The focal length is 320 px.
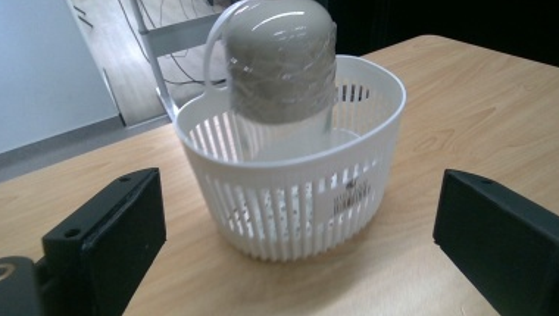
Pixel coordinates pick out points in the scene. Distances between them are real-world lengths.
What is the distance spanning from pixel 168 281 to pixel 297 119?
0.506ft

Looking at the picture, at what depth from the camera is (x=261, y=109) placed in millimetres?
180

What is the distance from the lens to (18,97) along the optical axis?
4.291 feet

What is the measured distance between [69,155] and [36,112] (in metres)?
0.227

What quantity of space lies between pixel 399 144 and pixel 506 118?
12.9cm

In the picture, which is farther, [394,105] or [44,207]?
[44,207]

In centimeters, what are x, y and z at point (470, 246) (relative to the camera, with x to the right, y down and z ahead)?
(5.1, 2.4, 8.5)

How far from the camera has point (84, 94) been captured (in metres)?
1.447

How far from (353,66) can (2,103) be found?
5.202 feet

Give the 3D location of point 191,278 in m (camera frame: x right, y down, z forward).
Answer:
(-0.064, 0.089, 0.231)

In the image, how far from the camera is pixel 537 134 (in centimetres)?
32.8

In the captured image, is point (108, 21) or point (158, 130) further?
point (108, 21)

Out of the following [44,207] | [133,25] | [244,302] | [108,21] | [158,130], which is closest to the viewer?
[244,302]

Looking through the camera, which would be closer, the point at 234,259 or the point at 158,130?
the point at 234,259

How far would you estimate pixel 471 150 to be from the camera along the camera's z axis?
1.038 ft

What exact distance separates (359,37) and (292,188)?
4.613 feet

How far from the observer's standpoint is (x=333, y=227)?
8.49 inches

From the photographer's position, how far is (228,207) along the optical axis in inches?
8.00

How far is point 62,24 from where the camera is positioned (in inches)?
50.53

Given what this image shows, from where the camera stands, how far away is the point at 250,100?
18.0cm

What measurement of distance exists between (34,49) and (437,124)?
1.530m

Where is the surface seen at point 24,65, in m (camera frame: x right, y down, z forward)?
(-1.037, -0.377, 1.269)

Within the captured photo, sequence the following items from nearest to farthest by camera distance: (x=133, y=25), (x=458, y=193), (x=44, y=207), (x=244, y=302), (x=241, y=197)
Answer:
1. (x=458, y=193)
2. (x=241, y=197)
3. (x=244, y=302)
4. (x=44, y=207)
5. (x=133, y=25)
